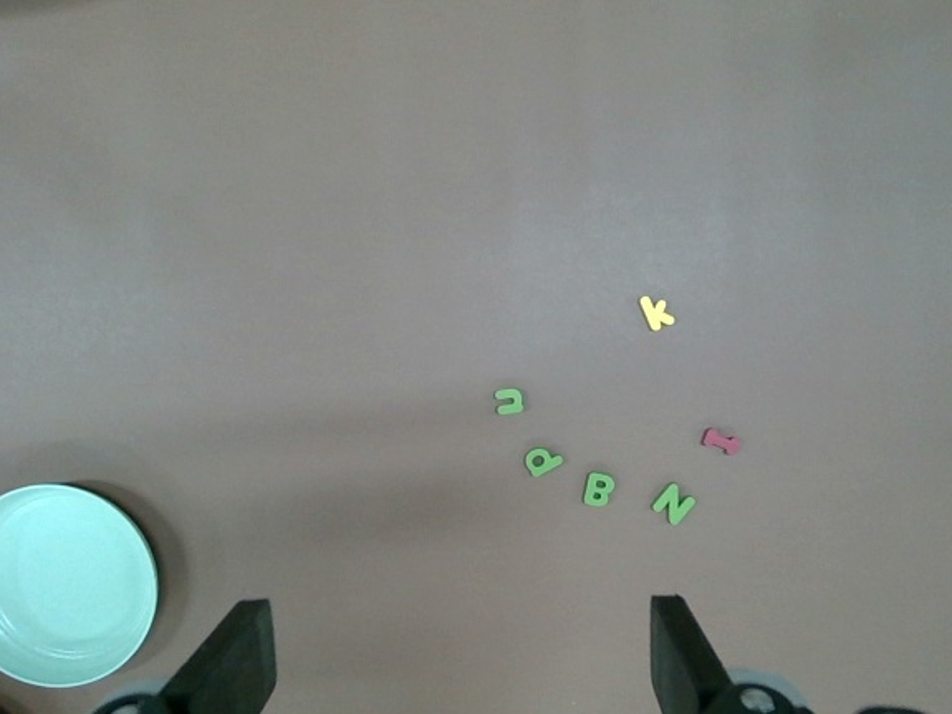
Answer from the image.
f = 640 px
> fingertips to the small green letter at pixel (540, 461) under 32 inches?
yes
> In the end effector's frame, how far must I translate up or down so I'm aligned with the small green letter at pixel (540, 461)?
down: 3.0 inches
